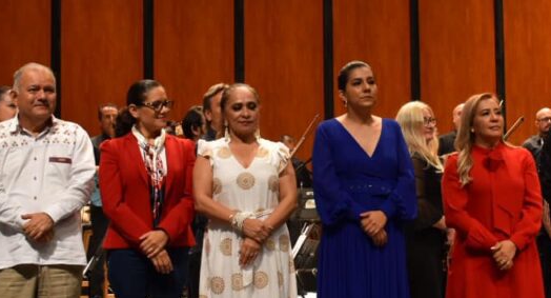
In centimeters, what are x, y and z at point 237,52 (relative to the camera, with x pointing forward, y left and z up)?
(1142, 38, 97)

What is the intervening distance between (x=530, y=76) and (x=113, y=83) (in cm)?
420

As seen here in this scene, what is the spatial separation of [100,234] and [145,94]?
1663 mm

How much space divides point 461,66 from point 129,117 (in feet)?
23.1

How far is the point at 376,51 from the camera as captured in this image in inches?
452

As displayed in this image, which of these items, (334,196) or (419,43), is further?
(419,43)

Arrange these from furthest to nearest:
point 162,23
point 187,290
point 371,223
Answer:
1. point 162,23
2. point 187,290
3. point 371,223

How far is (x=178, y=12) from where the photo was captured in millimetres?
11412

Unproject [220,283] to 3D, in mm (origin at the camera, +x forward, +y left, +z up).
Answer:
(4608, 216, -537)

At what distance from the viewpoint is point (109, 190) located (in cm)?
471

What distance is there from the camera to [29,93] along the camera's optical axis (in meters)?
4.64

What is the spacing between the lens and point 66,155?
470 centimetres

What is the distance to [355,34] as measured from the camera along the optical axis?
11470mm

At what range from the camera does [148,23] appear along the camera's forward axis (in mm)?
11413

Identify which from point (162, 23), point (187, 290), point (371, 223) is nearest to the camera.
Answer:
point (371, 223)

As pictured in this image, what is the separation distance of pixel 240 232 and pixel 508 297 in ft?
3.76

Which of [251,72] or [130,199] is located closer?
[130,199]

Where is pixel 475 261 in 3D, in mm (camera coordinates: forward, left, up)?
(4689, -836, -473)

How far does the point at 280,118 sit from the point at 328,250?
6.86 metres

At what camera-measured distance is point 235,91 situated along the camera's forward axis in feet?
15.4

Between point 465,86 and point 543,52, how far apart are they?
90 centimetres

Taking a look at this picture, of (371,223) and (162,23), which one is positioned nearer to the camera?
(371,223)

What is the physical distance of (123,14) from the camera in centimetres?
1137
